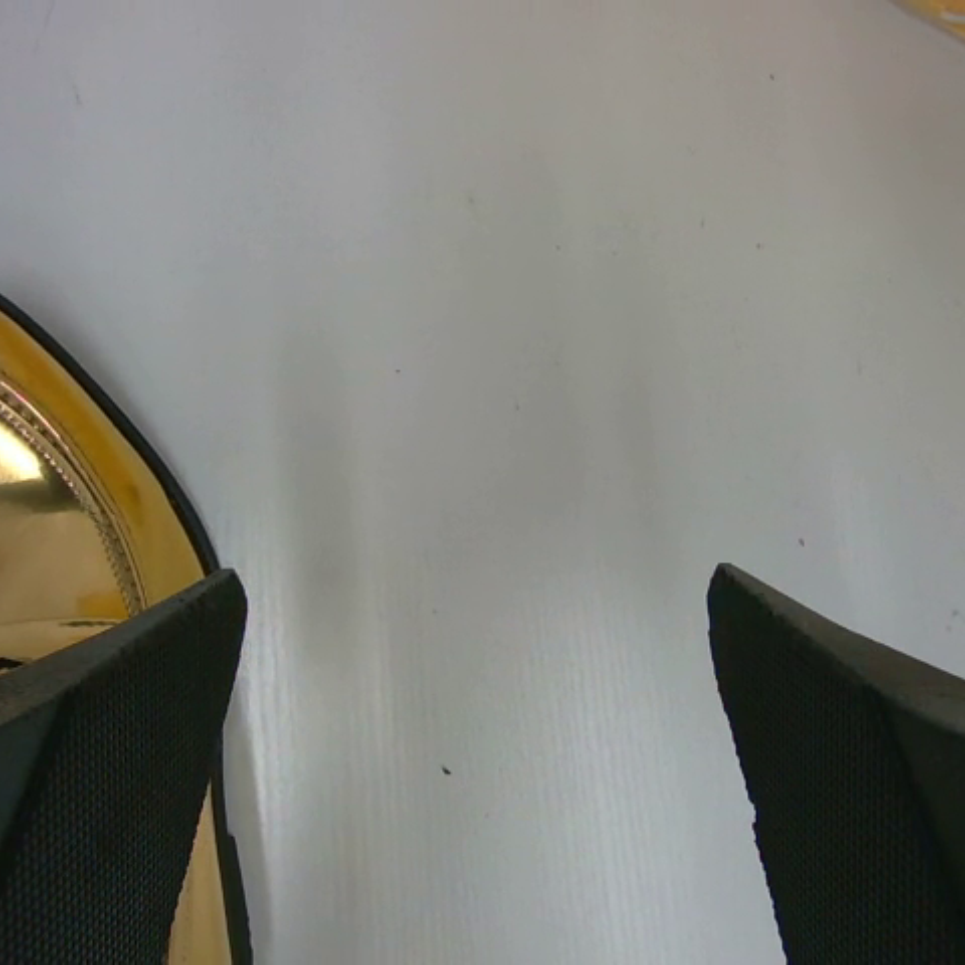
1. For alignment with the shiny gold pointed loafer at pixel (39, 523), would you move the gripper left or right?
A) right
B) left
B) left
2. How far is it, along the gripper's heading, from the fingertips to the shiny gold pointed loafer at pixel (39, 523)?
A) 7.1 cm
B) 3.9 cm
A) 7.1 cm
